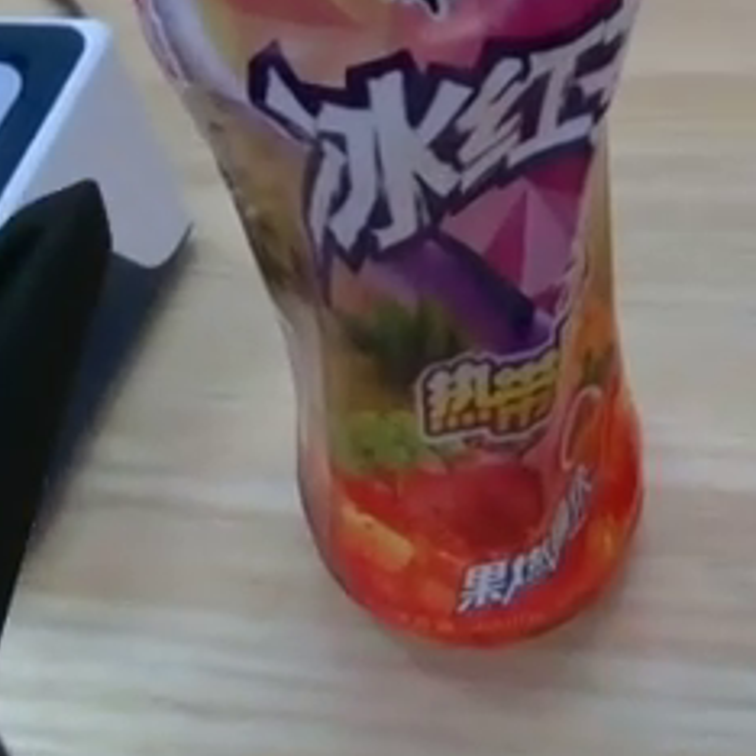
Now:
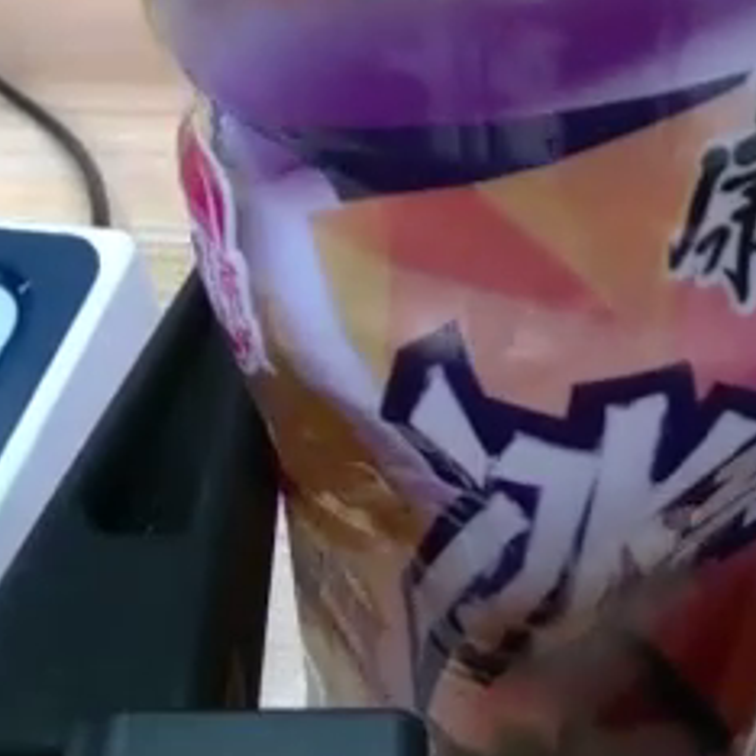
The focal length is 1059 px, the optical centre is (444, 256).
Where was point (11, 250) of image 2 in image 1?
[13, 39]
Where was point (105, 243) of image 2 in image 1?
[87, 29]
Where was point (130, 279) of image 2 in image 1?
[110, 53]
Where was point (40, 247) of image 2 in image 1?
[36, 35]
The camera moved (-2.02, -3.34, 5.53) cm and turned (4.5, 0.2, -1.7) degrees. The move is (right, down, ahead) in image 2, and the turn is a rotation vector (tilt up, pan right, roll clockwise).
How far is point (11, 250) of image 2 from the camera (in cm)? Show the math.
Same point in image 1: (13, 39)
Lens distortion: small
With the camera's turn undone = (13, 39) rotated by (-4.5, -0.2, 1.7) degrees = (20, 112)
Disparity in y = 112 - 250 = -138 px
Pixels from centre = 112 - 256 = -144 px
Depth = (focal length * move down - pixels from centre * move ahead) / disparity = (1059 * (-3.34) - (-144) * 5.53) / (-138) = (-3537.06 - (-796.32)) / (-138) = -2740.74 / (-138) = 19.9 cm
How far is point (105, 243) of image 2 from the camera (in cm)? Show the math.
Same point in image 1: (87, 29)
Lens distortion: small
With the camera's turn undone = (87, 29) rotated by (-4.5, -0.2, 1.7) degrees = (93, 104)
Disparity in y = 104 - 243 = -139 px
Pixels from centre = 104 - 256 = -152 px
Depth = (focal length * move down - pixels from centre * move ahead) / disparity = (1059 * (-3.34) - (-152) * 5.53) / (-139) = (-3537.06 - (-840.56)) / (-139) = -2696.5 / (-139) = 19.4 cm
